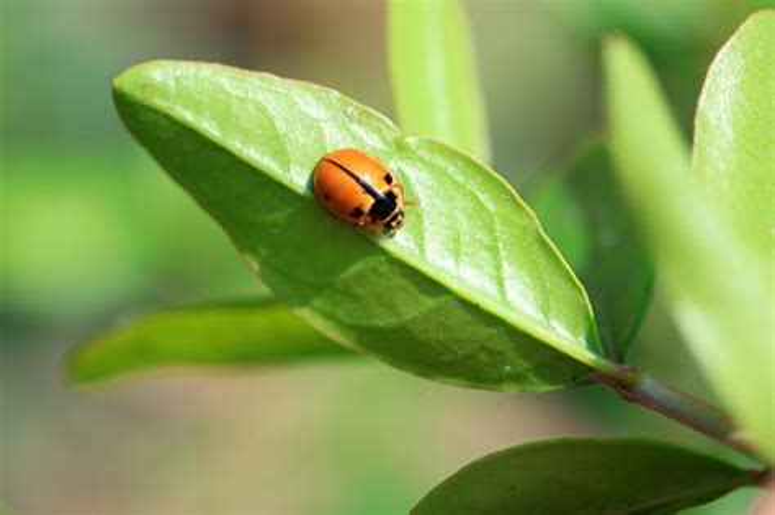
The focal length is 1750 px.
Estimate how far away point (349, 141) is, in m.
0.092
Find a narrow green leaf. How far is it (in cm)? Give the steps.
Location: (360, 278)
Endpoints: (120, 77), (605, 362)
Size in the image = sqrt((605 - 120)**2 + (362 - 77)**2) = 563 px
Actual size ~ 2.9 cm
Distance = focal length * actual size / size in the image = 1750 * 2.9 / 563 = 9.0 cm
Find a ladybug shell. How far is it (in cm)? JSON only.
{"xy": [358, 190], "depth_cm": 10.0}
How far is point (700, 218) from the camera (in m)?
0.071
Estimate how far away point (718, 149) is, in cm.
8.7
